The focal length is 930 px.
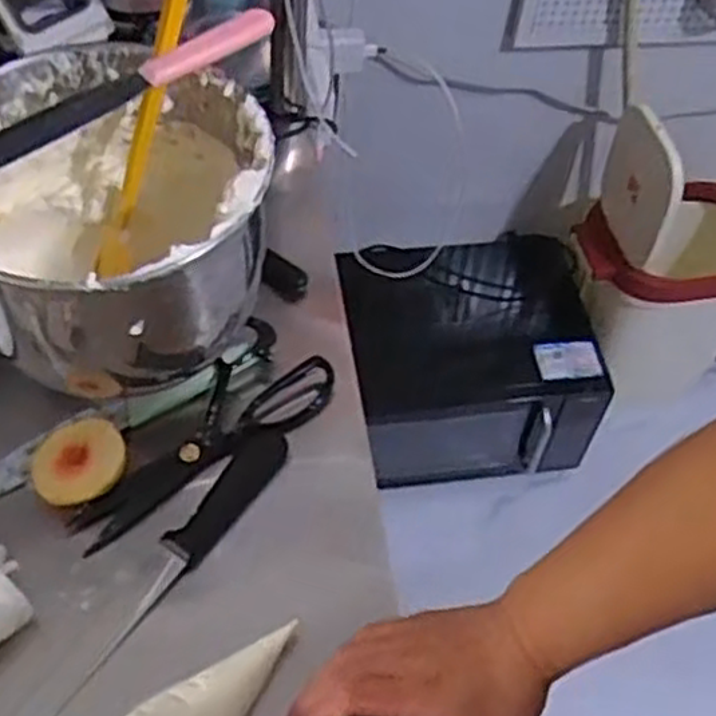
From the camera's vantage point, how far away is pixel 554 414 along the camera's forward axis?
131.2 centimetres

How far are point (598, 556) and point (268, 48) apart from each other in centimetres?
58.4

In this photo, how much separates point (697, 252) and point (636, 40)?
1.043 feet

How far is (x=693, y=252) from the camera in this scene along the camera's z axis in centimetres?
132.4

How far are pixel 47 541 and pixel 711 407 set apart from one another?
4.263 feet

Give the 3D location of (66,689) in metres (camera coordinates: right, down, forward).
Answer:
(-0.187, 0.212, 0.614)

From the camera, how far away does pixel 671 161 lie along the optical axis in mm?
1216

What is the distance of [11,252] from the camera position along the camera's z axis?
2.318ft

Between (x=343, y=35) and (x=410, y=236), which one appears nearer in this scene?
(x=343, y=35)

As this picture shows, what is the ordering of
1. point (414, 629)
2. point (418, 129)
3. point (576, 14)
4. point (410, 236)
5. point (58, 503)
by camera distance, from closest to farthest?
1. point (414, 629)
2. point (58, 503)
3. point (576, 14)
4. point (418, 129)
5. point (410, 236)

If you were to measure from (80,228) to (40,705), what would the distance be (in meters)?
0.339

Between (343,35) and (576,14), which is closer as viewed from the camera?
(343,35)

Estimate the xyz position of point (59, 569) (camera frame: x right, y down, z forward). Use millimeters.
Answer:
(-205, 144, 651)

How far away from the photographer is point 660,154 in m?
1.216

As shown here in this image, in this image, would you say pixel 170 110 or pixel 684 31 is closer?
pixel 170 110

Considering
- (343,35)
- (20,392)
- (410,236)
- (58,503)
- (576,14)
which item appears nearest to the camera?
(58,503)

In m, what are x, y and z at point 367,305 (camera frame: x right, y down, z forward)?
(0.014, -0.076, 1.328)

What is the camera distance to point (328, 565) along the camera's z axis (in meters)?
0.675

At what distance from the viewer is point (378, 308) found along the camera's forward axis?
1.329m

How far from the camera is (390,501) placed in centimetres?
146.0

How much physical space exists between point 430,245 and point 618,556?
38.49 inches

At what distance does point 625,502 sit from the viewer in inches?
20.83

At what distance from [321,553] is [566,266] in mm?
960
